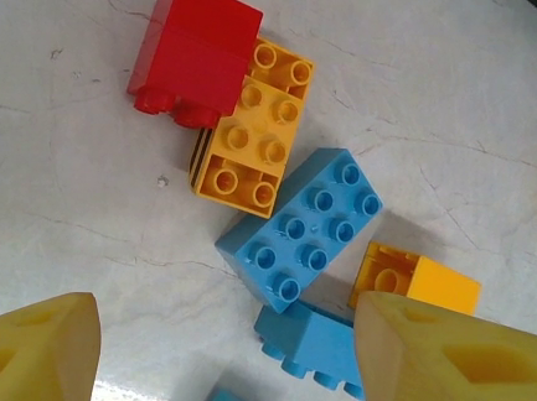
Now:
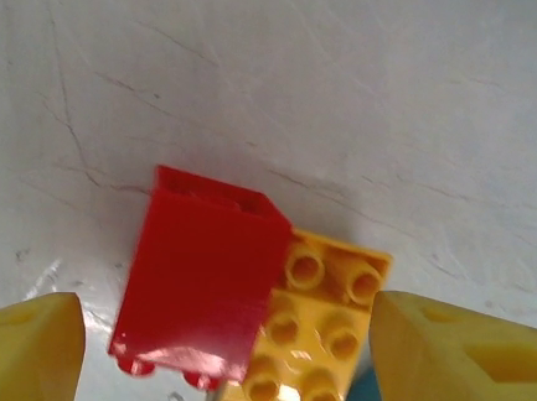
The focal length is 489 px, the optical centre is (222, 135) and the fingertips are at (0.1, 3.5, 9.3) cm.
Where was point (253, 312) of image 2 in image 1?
[240, 62]
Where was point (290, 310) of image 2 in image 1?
[256, 85]
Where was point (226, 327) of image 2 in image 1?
[220, 69]
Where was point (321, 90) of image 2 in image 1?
out of view
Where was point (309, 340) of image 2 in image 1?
[268, 109]
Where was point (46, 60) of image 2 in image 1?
out of view
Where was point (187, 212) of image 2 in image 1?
out of view
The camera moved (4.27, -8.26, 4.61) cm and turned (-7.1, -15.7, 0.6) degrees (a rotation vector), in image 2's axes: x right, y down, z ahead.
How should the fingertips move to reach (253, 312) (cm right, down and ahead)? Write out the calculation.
Same point in image 1: (240, 62)
Lens distortion: small
Corrected for the turn = (240, 62) rotated by (7.1, 15.7, -0.6) degrees = (381, -8)
Shift in y = -8 - 312 = -320 px
Pixels from centre = -8 - 135 = -143 px
Depth = (focal length × move down - pixels from centre × move ahead) / shift = (489 × (-8.26) - (-143) × 4.61) / (-320) = (-4039.14 - (-659.23)) / (-320) = -3379.91 / (-320) = 10.6 cm
Right of the camera = (x - centre x) × depth / focal length = (253 - 222) × 10.6 / 489 = 0.7 cm
Down from the camera = (y - centre y) × depth / focal length = (312 - 135) × 10.6 / 489 = 3.8 cm
Offset = (right, down, depth) - fingertips = (0.7, 3.8, 10.6) - (0.1, 3.5, 9.3) = (0.6, 0.3, 1.3) cm
Between the fingers? maybe
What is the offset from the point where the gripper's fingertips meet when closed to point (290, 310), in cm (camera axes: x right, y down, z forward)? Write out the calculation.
Same point in image 1: (256, 85)
Lens distortion: small
Corrected for the turn = (256, 85) rotated by (7.1, 15.7, -0.6) degrees = (398, 16)
Shift in y = 16 - 310 = -294 px
Pixels from centre = 16 - 135 = -119 px
Depth = (focal length × move down - pixels from centre × move ahead) / shift = (489 × (-8.26) - (-119) × 4.61) / (-294) = (-4039.14 - (-548.59)) / (-294) = -3490.55 / (-294) = 11.9 cm
Right of the camera = (x - centre x) × depth / focal length = (290 - 222) × 11.9 / 489 = 1.7 cm
Down from the camera = (y - centre y) × depth / focal length = (310 - 135) × 11.9 / 489 = 4.3 cm
Offset = (right, down, depth) - fingertips = (1.7, 4.3, 11.9) - (0.1, 3.5, 9.3) = (1.6, 0.8, 2.6) cm
Between the fingers? no
